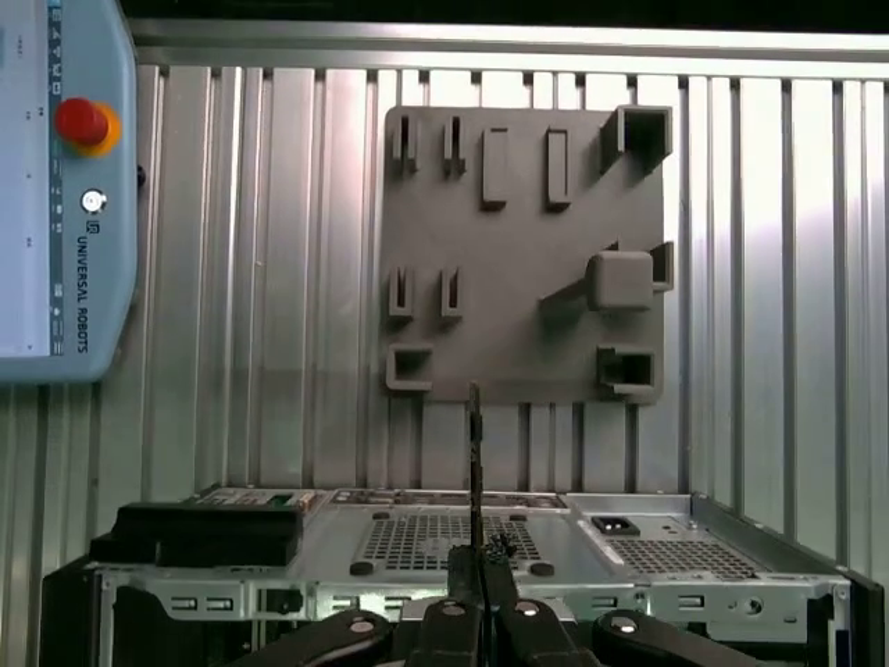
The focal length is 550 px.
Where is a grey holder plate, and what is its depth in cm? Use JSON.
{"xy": [502, 200], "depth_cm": 39.4}
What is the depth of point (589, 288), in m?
0.270
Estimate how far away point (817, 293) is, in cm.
41.2
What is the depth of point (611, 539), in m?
0.337
